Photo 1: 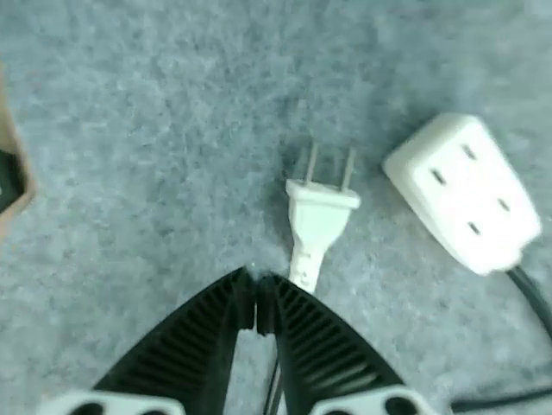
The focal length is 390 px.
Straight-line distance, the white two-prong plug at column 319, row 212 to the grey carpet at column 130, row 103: 7.2 centimeters.
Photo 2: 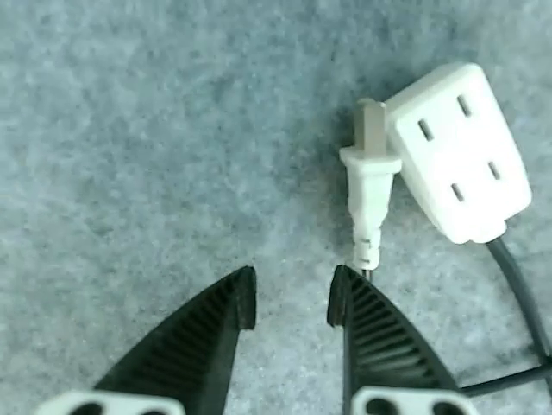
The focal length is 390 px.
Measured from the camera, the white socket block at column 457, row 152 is 11.3 centimeters away.
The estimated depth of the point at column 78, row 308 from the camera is 13.4 centimeters.
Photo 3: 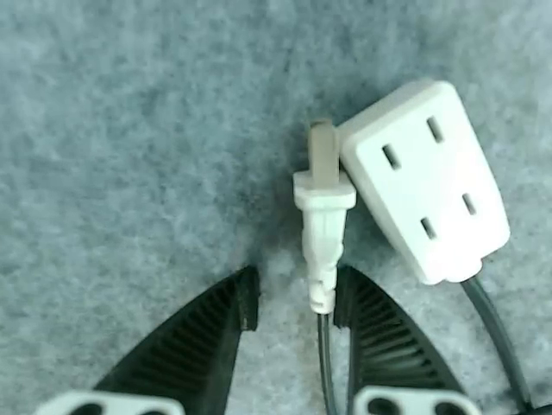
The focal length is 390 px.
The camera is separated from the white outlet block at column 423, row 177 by 9.0 centimeters.
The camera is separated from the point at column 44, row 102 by 9.5 centimeters.
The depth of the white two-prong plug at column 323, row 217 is 9.3 centimeters.
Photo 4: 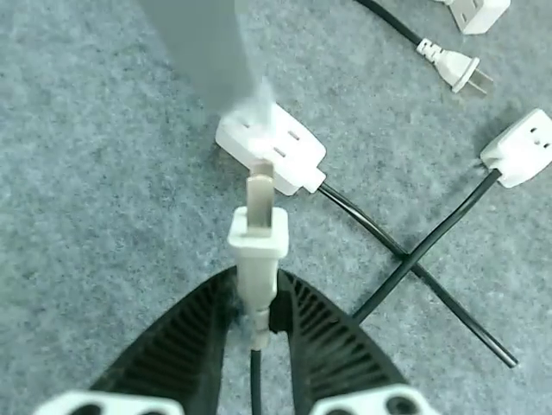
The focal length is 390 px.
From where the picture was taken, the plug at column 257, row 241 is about 9.8 centimeters away.
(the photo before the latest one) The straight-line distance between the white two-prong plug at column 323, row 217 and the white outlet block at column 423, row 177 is 2.5 centimeters.
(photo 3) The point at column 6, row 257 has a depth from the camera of 10.3 centimeters.
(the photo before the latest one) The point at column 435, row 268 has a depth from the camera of 9.8 centimeters.
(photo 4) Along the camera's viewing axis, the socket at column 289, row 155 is 18.2 centimeters out.
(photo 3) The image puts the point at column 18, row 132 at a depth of 9.6 centimeters.
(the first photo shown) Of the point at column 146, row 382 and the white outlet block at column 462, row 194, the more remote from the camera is the white outlet block at column 462, row 194.
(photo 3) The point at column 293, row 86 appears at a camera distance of 10.1 centimeters.
